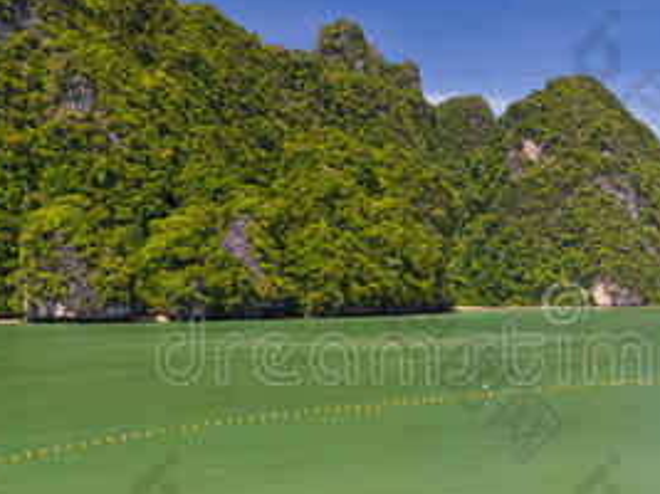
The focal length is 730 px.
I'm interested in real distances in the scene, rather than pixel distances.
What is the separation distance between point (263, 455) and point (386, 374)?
19.4 m

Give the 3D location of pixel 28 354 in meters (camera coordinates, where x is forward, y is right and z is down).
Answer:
(58.88, -22.40, 8.64)

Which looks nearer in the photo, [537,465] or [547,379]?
[537,465]

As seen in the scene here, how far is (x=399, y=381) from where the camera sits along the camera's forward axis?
3530cm

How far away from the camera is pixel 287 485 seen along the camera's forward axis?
53.9 ft

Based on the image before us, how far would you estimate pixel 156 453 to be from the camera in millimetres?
20752

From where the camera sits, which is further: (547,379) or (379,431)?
(547,379)

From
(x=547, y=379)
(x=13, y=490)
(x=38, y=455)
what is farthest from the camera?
(x=547, y=379)

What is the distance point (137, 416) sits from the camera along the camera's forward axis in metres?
27.3

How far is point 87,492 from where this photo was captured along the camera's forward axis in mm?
16672

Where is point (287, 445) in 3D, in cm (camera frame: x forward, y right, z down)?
(2109, -115, 590)

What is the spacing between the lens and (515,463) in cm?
1770

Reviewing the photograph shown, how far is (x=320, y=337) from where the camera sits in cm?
7309

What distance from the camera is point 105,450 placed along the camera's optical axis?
21.4 metres

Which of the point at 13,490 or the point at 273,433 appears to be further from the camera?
the point at 273,433

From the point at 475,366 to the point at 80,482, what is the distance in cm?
2780

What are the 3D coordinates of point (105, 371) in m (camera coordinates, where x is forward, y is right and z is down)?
(44.35, -12.79, 7.59)

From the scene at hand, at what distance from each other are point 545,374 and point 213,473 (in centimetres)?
2413

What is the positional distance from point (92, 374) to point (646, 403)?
30.4 meters

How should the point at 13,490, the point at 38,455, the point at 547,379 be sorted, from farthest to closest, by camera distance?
the point at 547,379, the point at 38,455, the point at 13,490

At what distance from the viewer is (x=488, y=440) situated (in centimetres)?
2063

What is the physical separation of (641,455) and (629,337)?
52.6 m

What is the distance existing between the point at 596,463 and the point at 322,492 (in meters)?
7.20
